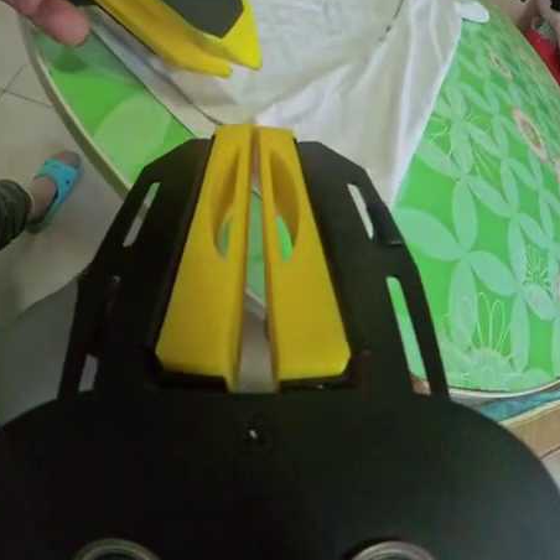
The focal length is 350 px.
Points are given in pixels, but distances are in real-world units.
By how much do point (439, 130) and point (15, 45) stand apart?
1.566 metres

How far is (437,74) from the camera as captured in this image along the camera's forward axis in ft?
1.052

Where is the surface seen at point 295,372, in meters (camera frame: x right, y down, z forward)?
(0.003, 0.018, 0.067)

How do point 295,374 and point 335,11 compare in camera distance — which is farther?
point 335,11

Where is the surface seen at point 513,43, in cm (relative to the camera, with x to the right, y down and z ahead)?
(62.0, -54.3, 62.6)

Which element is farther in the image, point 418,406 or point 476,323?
point 476,323

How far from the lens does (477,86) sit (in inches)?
15.46

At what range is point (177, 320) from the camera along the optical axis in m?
0.071

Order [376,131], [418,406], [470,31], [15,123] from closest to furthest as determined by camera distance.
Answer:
[418,406] → [376,131] → [470,31] → [15,123]

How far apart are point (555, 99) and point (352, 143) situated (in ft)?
2.709

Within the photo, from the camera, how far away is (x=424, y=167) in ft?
0.901

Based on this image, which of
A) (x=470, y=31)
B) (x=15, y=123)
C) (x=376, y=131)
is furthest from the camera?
(x=15, y=123)

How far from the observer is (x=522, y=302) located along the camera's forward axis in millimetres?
291

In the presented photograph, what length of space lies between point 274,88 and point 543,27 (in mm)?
1625

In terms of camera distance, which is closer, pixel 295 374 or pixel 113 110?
pixel 295 374

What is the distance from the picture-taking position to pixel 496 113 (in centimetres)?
39.2

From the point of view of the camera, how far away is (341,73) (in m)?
0.245

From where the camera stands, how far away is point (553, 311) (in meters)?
0.317

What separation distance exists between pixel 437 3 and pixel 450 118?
291 millimetres

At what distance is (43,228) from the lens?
944 mm

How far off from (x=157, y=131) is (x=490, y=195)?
1.045 ft

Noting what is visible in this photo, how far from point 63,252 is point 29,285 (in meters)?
0.152

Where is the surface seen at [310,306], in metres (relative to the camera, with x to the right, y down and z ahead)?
(0.006, 0.006, 0.074)
